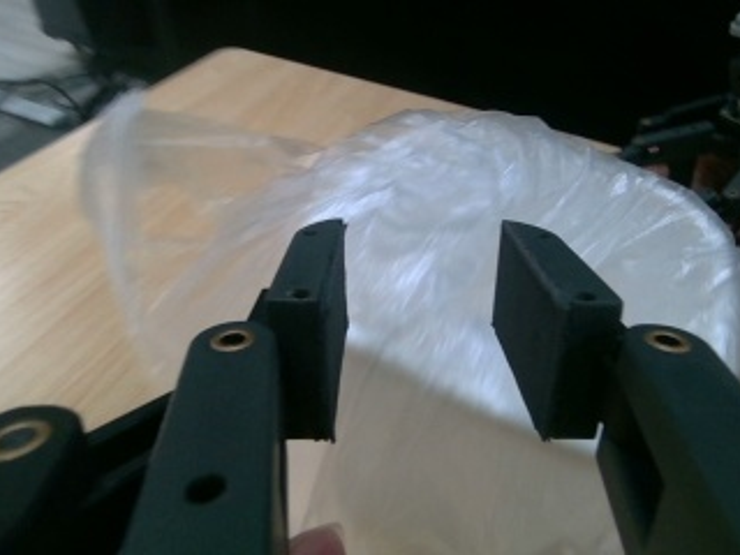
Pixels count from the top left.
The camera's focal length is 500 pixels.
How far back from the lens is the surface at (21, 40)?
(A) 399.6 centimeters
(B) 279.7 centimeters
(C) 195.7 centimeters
C

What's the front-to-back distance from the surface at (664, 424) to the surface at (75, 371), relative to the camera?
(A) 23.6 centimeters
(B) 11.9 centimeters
A

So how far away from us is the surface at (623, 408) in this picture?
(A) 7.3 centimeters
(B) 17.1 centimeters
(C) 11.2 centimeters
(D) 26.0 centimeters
A

